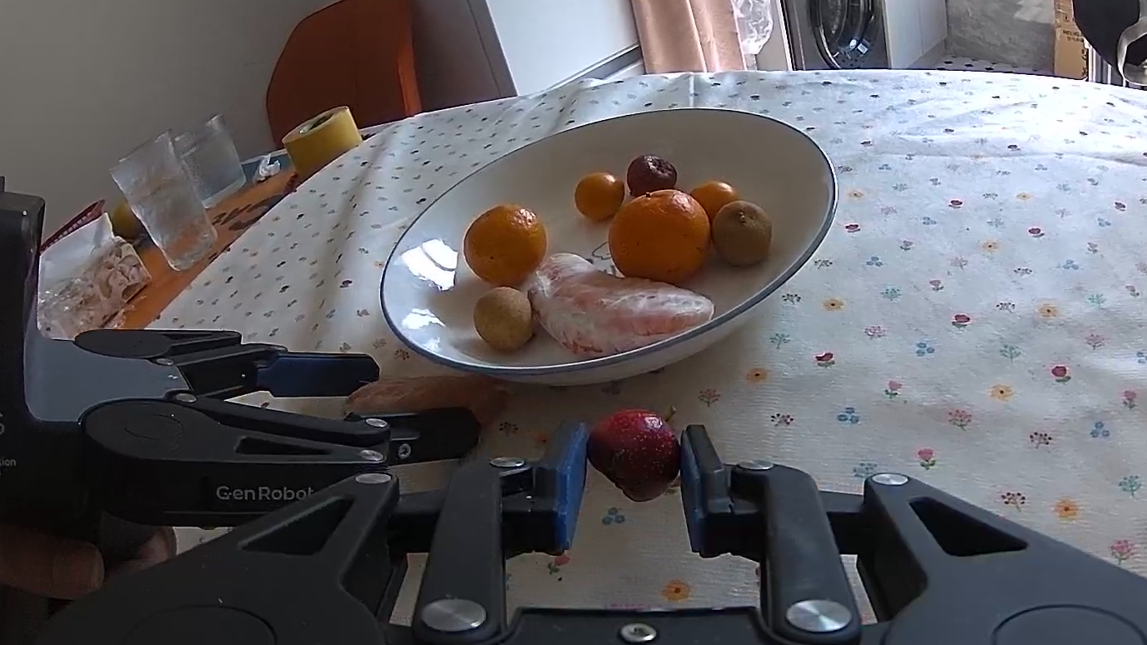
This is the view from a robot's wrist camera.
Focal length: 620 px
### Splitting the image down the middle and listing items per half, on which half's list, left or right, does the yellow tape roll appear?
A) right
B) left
B) left

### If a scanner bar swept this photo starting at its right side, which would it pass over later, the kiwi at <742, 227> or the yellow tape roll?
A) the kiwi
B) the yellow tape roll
B) the yellow tape roll

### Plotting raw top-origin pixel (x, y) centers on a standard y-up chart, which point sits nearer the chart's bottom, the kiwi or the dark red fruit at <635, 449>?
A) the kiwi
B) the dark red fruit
A) the kiwi

